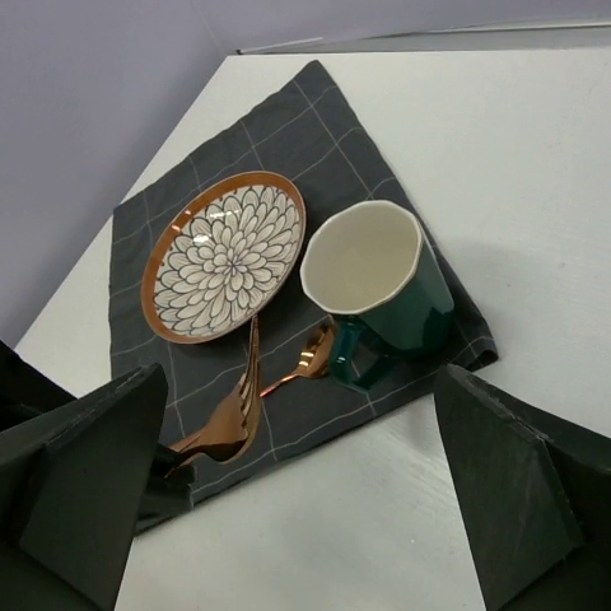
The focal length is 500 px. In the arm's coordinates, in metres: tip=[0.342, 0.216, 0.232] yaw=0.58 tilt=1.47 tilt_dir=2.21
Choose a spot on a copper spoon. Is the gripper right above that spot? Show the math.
Copper spoon: at (308, 360)
Spot straight below the gripper: (479, 513)
Gap right in the picture ~ -0.109 m
Gap up in the picture ~ 0.127 m
Picture right, in the arm's axes = (cos(yaw), sin(yaw)) = (cos(0.58), sin(0.58)) = (0.836, 0.548)
Picture up, in the arm's axes = (-sin(yaw), cos(yaw)) = (-0.548, 0.836)
Move = gap right * picture right + gap up * picture up = -0.109 * (0.836, 0.548) + 0.127 * (-0.548, 0.836) = (-0.161, 0.046) m
New position = tip + move = (0.342, 0.216) + (-0.161, 0.046) = (0.181, 0.262) m
Distance to move = sqrt((-0.161)**2 + 0.046**2) = 0.167 m
Lined up (within 0.02 m)? 0.167 >= 0.02, so no
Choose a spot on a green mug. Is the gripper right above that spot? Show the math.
Green mug: at (382, 290)
Spot straight below the gripper: (479, 513)
Gap right in the picture ~ -0.012 m
Gap up in the picture ~ 0.111 m
Picture right, in the arm's axes = (cos(yaw), sin(yaw)) = (cos(0.58), sin(0.58)) = (0.836, 0.548)
Picture up, in the arm's axes = (-sin(yaw), cos(yaw)) = (-0.548, 0.836)
Move = gap right * picture right + gap up * picture up = -0.012 * (0.836, 0.548) + 0.111 * (-0.548, 0.836) = (-0.071, 0.086) m
New position = tip + move = (0.342, 0.216) + (-0.071, 0.086) = (0.271, 0.302) m
Distance to move = sqrt((-0.071)**2 + 0.086**2) = 0.112 m
Lined up (within 0.02 m)? 0.112 >= 0.02, so no
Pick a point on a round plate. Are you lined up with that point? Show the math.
Round plate: at (225, 253)
Spot straight below the gripper: (479, 513)
Gap right in the picture ~ -0.213 m
Gap up in the picture ~ 0.286 m
Picture right, in the arm's axes = (cos(yaw), sin(yaw)) = (cos(0.58), sin(0.58)) = (0.836, 0.548)
Picture up, in the arm's axes = (-sin(yaw), cos(yaw)) = (-0.548, 0.836)
Move = gap right * picture right + gap up * picture up = -0.213 * (0.836, 0.548) + 0.286 * (-0.548, 0.836) = (-0.335, 0.122) m
New position = tip + move = (0.342, 0.216) + (-0.335, 0.122) = (0.007, 0.338) m
Distance to move = sqrt((-0.335)**2 + 0.122**2) = 0.357 m
Lined up (within 0.02 m)? 0.357 >= 0.02, so no
